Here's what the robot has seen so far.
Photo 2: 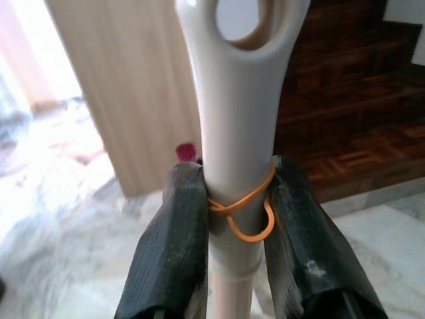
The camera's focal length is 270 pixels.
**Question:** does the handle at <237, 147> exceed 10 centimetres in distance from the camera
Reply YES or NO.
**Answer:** NO

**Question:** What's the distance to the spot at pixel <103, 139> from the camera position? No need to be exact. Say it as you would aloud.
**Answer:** one hundred nineteen centimetres

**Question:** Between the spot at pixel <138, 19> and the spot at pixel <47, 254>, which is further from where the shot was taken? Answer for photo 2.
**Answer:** the spot at pixel <47, 254>

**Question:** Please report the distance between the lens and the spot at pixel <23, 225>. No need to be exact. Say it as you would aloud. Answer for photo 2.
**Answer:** one hundred thirty-three centimetres

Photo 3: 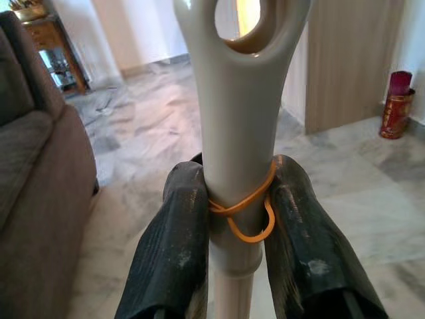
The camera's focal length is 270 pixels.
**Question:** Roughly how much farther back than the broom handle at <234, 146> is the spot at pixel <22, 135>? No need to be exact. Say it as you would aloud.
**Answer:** seventy-nine centimetres

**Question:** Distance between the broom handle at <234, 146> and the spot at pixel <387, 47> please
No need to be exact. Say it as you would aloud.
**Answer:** one hundred fifty-four centimetres

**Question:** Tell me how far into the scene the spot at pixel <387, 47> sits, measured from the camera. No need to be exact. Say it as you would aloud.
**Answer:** one hundred twenty-eight centimetres

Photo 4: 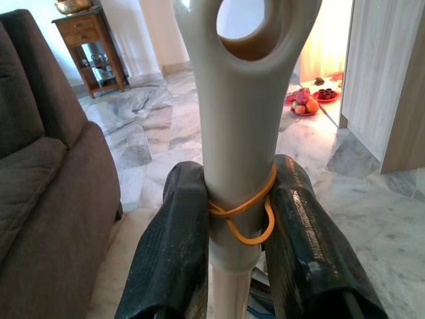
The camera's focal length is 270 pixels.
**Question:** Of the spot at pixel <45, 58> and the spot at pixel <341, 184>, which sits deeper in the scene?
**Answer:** the spot at pixel <341, 184>

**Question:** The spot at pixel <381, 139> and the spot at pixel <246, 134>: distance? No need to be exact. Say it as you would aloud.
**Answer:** one hundred twenty-six centimetres

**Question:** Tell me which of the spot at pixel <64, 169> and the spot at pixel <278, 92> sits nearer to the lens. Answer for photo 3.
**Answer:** the spot at pixel <278, 92>

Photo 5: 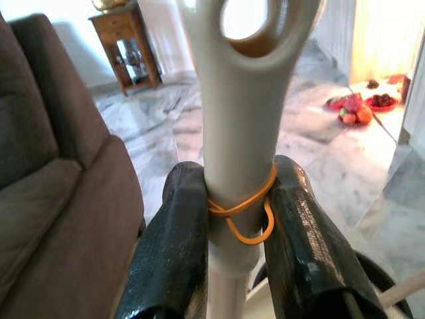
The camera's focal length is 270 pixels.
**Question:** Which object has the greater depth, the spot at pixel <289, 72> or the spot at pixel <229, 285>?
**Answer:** the spot at pixel <229, 285>

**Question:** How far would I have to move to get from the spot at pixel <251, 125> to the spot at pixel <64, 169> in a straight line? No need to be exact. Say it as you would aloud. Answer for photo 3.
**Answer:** one hundred four centimetres

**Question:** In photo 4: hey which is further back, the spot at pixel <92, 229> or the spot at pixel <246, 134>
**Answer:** the spot at pixel <92, 229>

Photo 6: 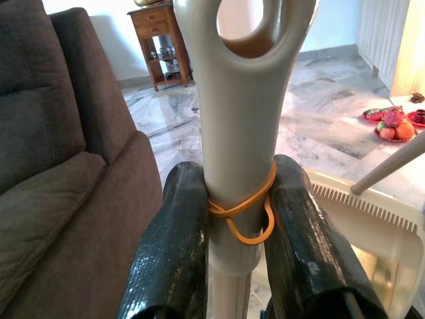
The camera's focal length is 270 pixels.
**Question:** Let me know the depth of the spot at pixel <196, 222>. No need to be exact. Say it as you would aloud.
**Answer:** six centimetres

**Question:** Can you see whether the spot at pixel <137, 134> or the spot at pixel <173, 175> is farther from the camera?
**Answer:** the spot at pixel <137, 134>

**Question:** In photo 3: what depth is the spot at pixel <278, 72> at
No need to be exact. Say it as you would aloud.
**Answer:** seven centimetres

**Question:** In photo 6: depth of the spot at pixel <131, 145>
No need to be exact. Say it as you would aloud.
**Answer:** eighty-seven centimetres

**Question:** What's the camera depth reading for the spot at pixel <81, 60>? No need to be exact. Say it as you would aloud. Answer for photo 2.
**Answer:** one hundred centimetres

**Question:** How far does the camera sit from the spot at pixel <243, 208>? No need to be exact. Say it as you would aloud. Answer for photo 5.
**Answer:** eight centimetres

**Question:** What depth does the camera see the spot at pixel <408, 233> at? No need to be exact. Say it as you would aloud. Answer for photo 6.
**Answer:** thirty-eight centimetres

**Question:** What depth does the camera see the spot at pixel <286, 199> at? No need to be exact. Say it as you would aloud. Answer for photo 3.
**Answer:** seven centimetres

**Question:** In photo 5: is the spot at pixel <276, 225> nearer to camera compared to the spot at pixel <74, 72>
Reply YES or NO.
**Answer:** YES

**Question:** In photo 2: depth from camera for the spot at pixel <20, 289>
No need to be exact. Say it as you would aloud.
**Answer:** one hundred two centimetres

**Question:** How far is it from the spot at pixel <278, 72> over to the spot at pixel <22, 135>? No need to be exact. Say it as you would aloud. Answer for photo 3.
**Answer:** one hundred two centimetres

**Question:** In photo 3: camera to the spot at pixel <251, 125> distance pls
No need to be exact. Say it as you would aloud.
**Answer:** seven centimetres

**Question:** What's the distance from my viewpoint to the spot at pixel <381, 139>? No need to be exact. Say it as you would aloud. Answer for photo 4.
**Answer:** one hundred twelve centimetres

